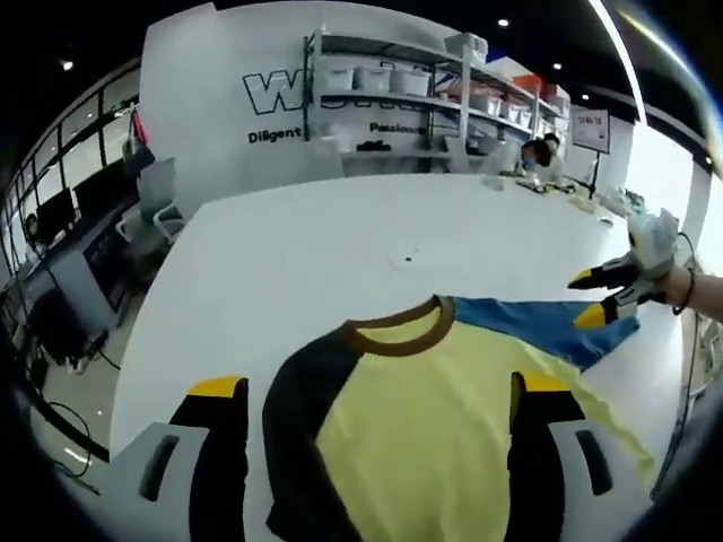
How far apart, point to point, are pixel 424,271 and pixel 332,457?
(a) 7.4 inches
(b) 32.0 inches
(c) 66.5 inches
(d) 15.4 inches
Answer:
a
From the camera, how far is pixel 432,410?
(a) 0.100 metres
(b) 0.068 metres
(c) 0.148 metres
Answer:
c
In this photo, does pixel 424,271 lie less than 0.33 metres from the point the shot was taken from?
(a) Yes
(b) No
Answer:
a
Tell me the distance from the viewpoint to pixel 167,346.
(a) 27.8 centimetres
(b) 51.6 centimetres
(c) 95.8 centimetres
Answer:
a
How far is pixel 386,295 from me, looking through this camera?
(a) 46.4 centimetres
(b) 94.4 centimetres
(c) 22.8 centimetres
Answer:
c
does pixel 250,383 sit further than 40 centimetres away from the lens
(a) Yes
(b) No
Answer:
b
